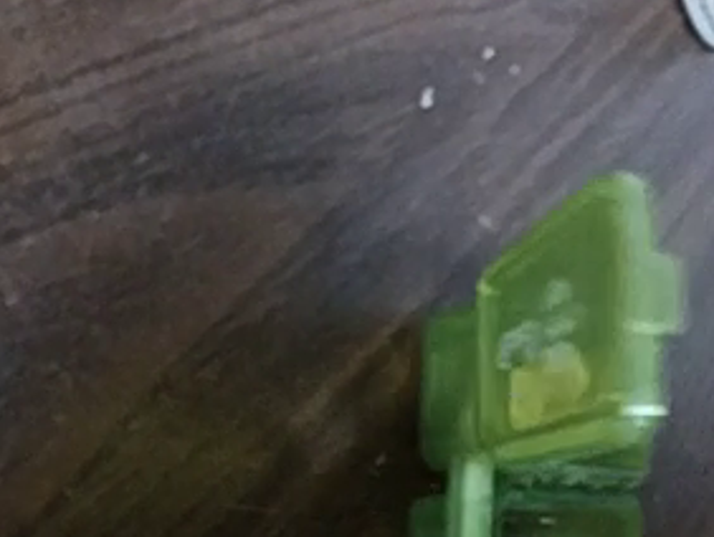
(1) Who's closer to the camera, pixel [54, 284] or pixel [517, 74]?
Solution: pixel [54, 284]
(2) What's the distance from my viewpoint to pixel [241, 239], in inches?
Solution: 4.8
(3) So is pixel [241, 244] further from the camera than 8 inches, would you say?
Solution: No.
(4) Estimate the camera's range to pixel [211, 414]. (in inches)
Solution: 4.5
